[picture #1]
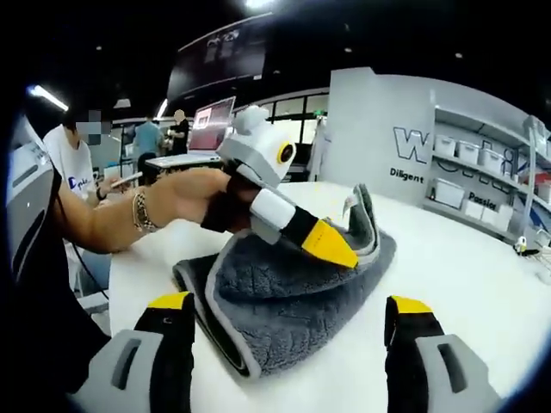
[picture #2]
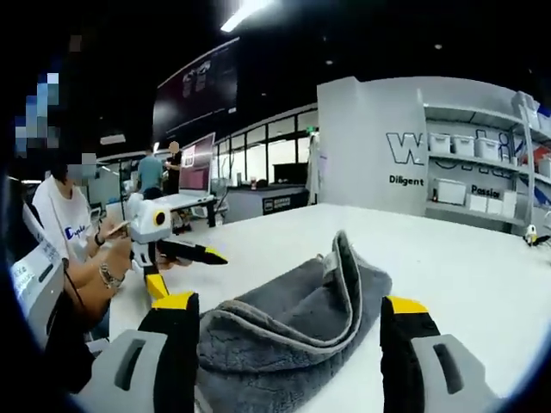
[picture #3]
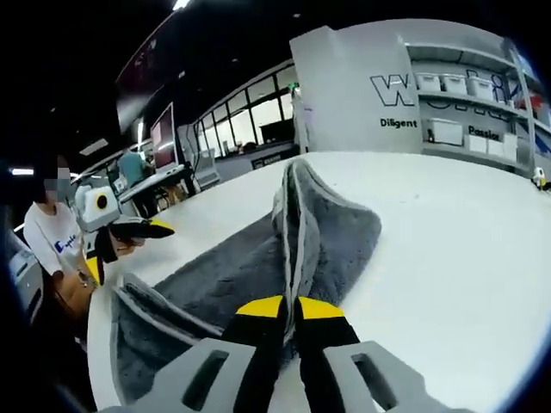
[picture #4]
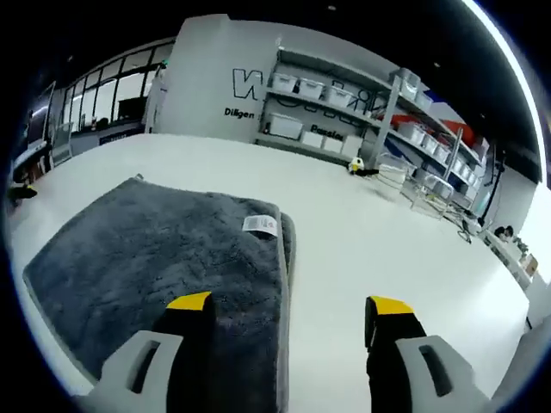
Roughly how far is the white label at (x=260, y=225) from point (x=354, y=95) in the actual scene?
2919 millimetres

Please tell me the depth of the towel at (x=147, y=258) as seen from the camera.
158 millimetres

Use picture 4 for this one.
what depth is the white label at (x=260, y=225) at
251 millimetres

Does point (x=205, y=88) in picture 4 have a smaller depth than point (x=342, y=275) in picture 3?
No

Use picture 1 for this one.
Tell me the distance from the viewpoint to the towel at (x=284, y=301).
159 millimetres

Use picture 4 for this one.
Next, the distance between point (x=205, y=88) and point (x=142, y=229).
2783 millimetres

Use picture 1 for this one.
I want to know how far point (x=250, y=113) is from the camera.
174 millimetres

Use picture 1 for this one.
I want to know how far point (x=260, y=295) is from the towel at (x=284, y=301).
24 millimetres

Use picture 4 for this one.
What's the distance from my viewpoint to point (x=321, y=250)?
278 millimetres

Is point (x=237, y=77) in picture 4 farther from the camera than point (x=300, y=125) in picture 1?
No

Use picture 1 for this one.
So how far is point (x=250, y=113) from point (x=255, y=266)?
160 millimetres

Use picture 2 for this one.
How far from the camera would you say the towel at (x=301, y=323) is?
190 millimetres

